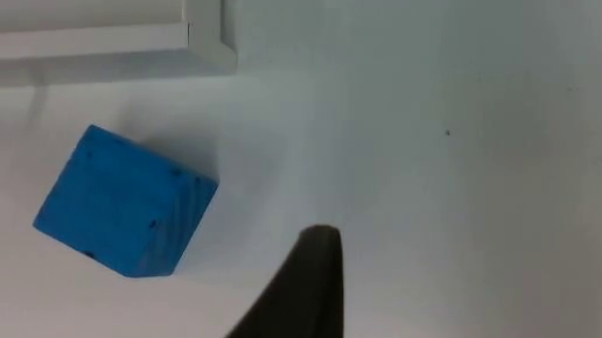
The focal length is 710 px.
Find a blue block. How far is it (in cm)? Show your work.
Position in the image: (123, 204)
Edges: (62, 172), (189, 239)
Apparent span = sqrt((189 - 62)^2 + (239 - 172)^2) = 144 px
Real span ≈ 6.5 cm
Distance from the camera = focal length * real span / apparent span = 710 * 6.5 / 144 = 32.0 cm
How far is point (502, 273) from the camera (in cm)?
33.1
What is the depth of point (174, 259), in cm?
33.6
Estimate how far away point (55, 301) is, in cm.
34.5
